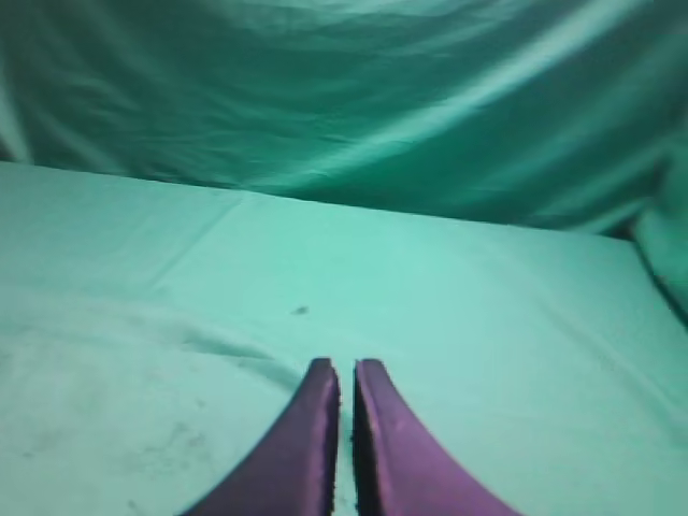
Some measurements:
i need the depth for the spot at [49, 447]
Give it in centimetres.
36.4
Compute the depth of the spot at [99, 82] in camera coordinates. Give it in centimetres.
71.8
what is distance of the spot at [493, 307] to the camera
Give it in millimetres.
515
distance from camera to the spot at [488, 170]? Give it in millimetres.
673
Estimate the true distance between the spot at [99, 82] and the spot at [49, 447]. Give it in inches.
20.4
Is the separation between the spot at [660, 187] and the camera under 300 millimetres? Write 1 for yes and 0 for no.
0
